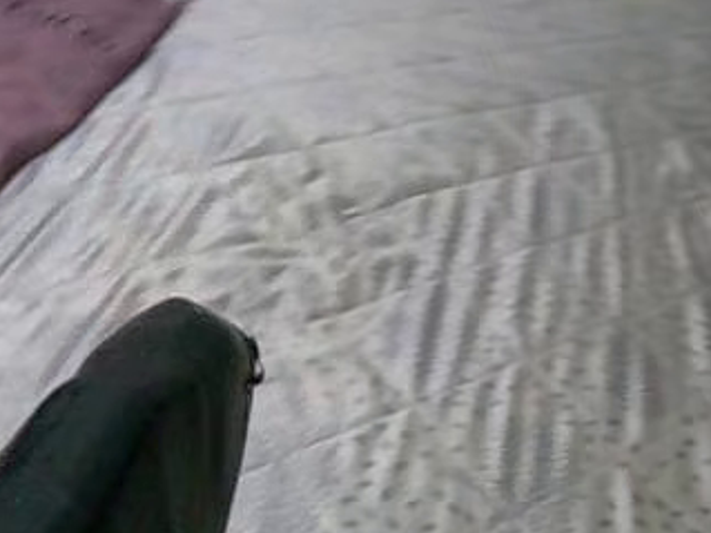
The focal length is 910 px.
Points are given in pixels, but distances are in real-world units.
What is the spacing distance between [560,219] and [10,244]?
42.6 cm

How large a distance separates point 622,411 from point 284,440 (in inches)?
9.14

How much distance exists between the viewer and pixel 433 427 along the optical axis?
0.579 meters

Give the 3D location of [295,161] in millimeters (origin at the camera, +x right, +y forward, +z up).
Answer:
(-49, 785, 88)

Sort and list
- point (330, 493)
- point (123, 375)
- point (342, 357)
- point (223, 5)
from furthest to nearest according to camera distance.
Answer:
point (223, 5), point (342, 357), point (330, 493), point (123, 375)

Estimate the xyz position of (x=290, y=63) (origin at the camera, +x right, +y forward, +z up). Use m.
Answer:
(-0.060, 0.916, 0.197)

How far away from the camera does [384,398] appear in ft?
1.945

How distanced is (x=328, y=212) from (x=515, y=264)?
0.507 feet

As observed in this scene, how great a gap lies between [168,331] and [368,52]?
89.3cm

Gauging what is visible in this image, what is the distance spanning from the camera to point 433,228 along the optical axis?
0.741 meters

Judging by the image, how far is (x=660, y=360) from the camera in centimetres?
65.3

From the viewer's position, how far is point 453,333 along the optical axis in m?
0.648

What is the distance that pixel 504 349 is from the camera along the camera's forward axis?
0.642 m

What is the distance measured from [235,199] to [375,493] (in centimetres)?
29.4

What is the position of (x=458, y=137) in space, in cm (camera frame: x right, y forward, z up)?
(9.6, 85.3, 12.1)

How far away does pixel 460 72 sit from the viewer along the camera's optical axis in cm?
95.0

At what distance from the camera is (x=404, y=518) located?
20.58 inches

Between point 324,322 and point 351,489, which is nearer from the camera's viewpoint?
point 351,489

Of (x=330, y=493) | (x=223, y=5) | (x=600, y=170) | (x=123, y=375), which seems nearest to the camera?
(x=123, y=375)

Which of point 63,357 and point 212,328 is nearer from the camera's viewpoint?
point 212,328

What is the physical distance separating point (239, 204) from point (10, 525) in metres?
0.676

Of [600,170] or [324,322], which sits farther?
[600,170]

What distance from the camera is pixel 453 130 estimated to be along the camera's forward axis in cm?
86.3
